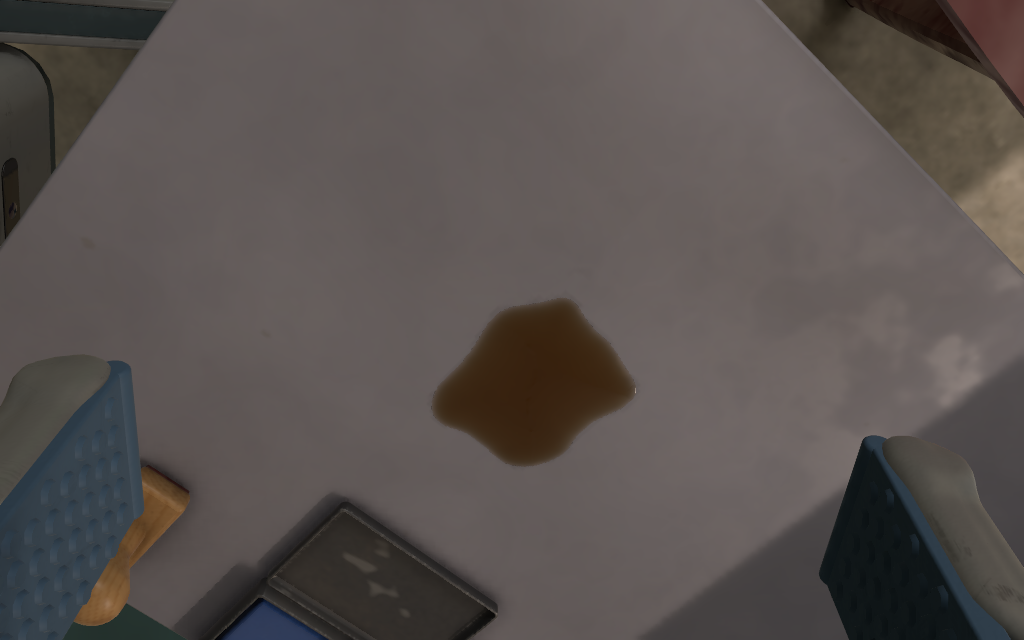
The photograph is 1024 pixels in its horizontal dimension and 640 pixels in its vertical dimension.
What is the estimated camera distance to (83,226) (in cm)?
44.4

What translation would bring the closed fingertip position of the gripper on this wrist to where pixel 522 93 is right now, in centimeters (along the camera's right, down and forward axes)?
(0.7, -11.6, 27.5)

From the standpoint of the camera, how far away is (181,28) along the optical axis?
1.316 ft

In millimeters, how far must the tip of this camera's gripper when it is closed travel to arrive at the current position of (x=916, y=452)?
55

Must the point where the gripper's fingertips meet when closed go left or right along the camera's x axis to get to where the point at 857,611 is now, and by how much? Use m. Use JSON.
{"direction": "right", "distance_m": 0.048}

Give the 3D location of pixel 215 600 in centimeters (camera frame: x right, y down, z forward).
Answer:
(-16.7, 15.8, 55.0)

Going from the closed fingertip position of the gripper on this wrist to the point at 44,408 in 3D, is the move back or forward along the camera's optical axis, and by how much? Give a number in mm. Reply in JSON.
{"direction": "back", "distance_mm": 20}

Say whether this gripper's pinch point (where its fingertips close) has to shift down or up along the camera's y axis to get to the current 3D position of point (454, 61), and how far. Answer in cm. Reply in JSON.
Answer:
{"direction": "up", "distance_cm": 12.8}

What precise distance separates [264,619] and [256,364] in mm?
156

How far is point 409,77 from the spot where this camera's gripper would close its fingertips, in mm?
302

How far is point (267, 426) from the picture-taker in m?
0.493

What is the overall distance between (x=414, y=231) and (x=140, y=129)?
12.5 cm

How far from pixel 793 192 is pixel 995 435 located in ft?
0.565

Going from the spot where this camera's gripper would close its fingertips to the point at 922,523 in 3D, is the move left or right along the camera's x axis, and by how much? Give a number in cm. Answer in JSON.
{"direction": "right", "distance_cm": 5.1}

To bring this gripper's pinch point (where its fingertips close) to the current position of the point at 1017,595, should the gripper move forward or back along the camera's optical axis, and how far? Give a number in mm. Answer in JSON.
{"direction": "back", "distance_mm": 31}

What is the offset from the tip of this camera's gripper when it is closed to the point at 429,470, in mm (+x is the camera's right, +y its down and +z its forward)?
(-40, 57, 369)

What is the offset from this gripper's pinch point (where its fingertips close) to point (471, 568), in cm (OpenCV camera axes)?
(-2.0, 11.6, 39.9)

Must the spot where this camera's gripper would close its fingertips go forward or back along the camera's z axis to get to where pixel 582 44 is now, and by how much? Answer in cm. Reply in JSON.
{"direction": "forward", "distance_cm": 26.5}

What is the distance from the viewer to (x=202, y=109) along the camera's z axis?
0.417 m

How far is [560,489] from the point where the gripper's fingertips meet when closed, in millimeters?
379
